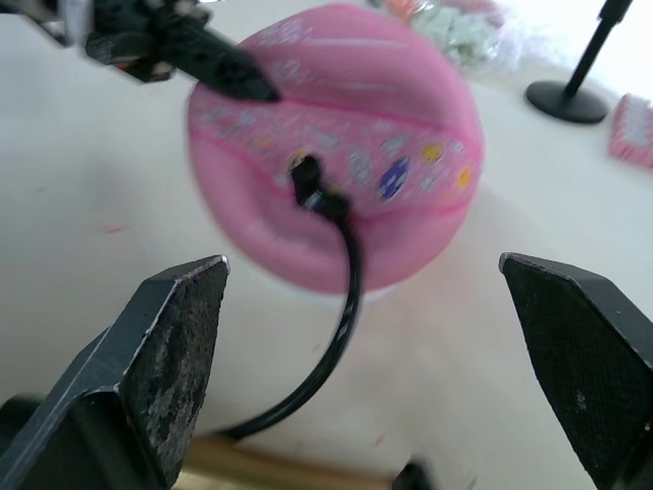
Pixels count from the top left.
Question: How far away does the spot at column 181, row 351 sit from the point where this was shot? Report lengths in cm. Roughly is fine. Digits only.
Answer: 7

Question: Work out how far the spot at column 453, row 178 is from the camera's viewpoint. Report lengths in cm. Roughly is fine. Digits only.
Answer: 19

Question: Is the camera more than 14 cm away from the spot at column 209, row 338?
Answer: no

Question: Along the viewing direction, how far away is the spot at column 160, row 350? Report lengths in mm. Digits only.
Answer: 64

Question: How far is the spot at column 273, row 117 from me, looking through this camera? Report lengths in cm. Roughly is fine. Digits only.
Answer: 23

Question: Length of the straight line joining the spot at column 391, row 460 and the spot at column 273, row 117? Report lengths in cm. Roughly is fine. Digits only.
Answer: 19

